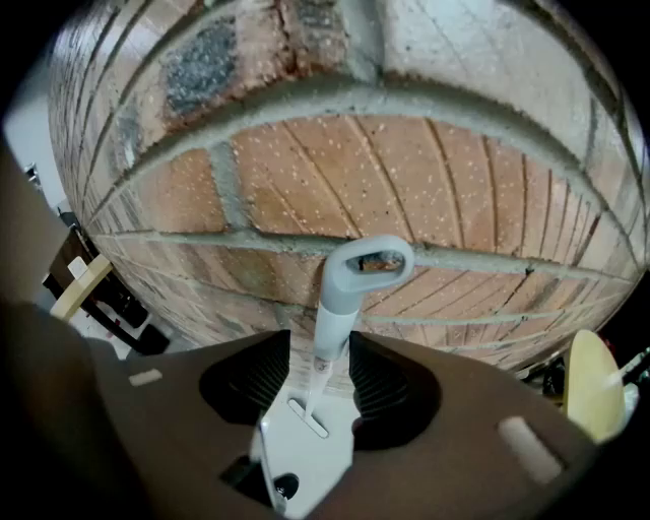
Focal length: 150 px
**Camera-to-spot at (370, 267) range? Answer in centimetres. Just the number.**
8.0

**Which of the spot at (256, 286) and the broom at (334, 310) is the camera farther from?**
spot at (256, 286)

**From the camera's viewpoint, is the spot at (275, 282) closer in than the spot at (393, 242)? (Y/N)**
N.

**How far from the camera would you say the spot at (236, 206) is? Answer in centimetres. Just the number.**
6.8

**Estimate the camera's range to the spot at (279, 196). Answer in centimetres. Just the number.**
6.1

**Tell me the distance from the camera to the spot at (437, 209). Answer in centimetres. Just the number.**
5.1

